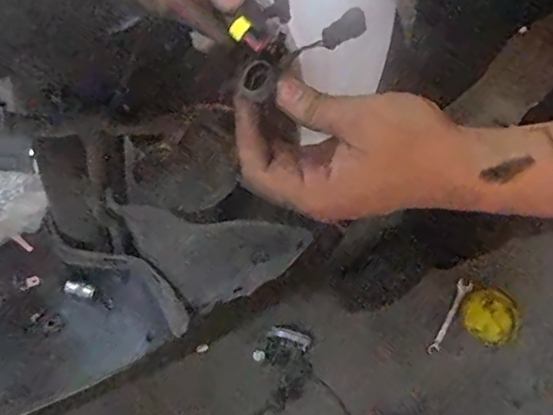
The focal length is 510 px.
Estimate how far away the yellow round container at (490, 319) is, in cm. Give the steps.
Endpoints: (489, 286), (489, 346)
Real size ≈ 11.9 cm
Size in the image = 346 − 286 = 60 px
Distance = focal length × real size ÷ size in the image = 510 × 11.9 ÷ 60 = 101.2 cm
